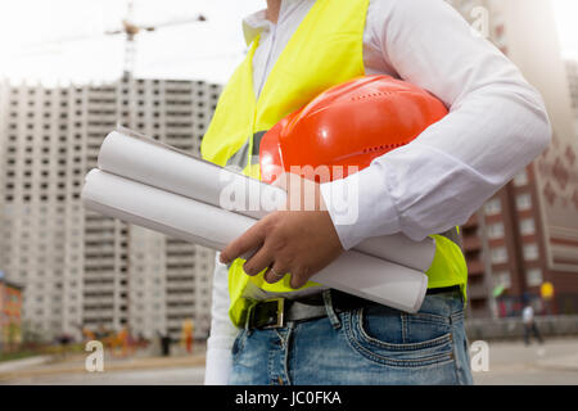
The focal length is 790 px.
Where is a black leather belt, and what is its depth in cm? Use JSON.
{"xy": [311, 308], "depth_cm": 121.0}
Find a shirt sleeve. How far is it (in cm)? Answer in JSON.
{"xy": [220, 330], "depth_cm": 149.1}
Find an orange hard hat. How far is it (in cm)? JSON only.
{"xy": [348, 127], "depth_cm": 113.8}
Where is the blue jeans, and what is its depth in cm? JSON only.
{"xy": [361, 347], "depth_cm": 115.3}
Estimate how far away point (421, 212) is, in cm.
105.5
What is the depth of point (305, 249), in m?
1.036
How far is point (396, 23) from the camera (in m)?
1.187
